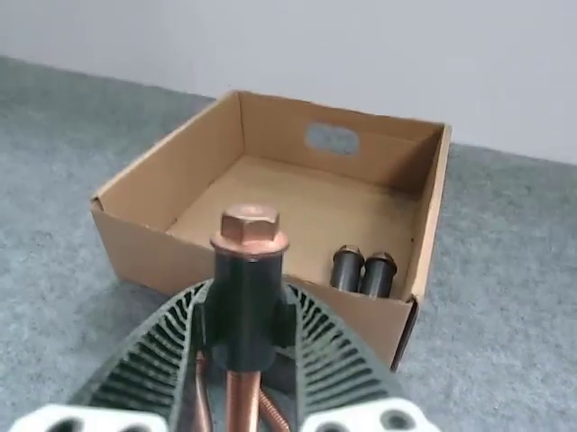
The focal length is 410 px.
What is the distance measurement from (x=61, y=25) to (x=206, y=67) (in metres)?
0.21

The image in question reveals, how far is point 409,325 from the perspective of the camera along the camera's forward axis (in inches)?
7.61

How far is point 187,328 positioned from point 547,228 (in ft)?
1.06

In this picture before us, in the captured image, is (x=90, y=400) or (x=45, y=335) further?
(x=45, y=335)

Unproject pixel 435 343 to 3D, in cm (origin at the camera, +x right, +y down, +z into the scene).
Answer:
(8.2, 7.5, 24.0)

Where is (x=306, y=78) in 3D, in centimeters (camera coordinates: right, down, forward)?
(1.2, -15.6, 46.1)

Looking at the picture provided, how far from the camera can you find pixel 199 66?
1.624ft

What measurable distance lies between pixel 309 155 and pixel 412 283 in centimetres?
21.0

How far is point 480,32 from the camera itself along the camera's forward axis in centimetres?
38.1

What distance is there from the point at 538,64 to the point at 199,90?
0.37m

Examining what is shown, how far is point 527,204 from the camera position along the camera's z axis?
35.2 centimetres

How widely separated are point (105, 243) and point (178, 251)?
56 mm

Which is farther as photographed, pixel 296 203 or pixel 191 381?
pixel 296 203

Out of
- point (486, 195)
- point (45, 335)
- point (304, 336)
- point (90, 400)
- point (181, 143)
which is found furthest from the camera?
point (486, 195)

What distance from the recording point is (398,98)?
0.44 meters

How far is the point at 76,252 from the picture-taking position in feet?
0.94

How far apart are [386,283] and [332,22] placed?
0.963ft

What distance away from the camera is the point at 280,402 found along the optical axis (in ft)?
0.68

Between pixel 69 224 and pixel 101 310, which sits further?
pixel 69 224

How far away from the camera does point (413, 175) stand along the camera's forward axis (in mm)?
354

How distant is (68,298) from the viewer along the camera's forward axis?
0.26m

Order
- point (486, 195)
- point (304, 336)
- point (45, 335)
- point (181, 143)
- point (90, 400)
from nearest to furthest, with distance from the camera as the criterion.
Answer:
point (90, 400) < point (304, 336) < point (45, 335) < point (181, 143) < point (486, 195)

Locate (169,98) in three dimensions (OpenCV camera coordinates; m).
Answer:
(-0.155, -0.144, 0.500)
